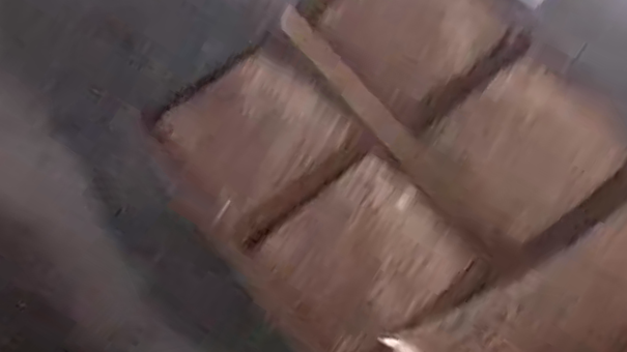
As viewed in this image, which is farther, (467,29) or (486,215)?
(467,29)

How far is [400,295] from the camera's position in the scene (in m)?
0.70

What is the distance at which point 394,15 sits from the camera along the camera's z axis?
2.658ft

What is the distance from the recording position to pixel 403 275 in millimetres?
705

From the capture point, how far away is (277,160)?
30.07 inches

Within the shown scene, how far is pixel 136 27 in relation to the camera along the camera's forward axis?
6.741ft

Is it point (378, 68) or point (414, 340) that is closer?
point (414, 340)

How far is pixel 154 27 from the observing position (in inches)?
78.99

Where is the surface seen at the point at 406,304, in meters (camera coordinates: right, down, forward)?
(0.098, 0.135, 0.694)

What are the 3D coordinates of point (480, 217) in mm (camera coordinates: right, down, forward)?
(180, 45, 713)

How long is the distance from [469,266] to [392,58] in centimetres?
26.6

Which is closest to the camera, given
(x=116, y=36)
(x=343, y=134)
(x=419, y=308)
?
(x=419, y=308)

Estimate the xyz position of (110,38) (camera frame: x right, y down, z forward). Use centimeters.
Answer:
(-62.1, -42.0, 203.0)

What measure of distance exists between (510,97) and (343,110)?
0.19 m

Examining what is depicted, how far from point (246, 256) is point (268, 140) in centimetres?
14.3

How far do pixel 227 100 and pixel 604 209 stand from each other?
442mm

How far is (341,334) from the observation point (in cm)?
69.0

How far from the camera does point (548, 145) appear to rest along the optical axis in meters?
0.74

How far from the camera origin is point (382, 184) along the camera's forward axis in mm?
741

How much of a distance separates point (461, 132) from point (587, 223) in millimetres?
166

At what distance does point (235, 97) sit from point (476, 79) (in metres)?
0.28

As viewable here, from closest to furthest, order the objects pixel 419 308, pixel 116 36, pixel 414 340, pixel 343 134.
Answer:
1. pixel 414 340
2. pixel 419 308
3. pixel 343 134
4. pixel 116 36

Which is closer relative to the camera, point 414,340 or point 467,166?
point 414,340
